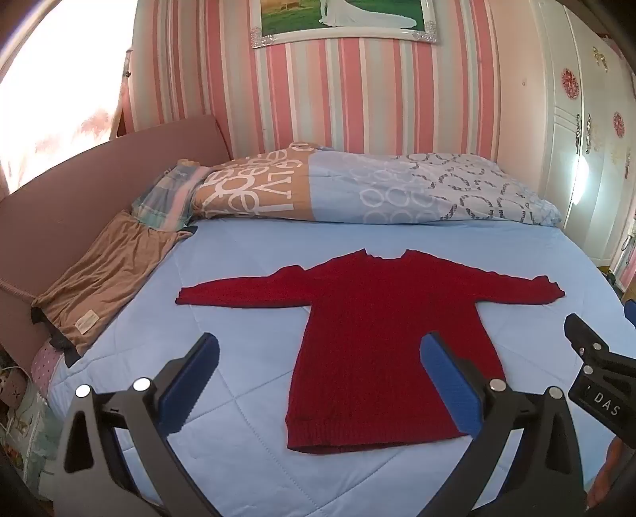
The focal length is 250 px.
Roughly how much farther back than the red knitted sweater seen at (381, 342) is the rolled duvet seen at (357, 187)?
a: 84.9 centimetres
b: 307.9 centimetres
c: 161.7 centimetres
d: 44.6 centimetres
d
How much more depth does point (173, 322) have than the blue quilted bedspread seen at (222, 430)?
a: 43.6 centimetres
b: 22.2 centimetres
b
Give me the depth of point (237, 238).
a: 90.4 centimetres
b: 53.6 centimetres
a
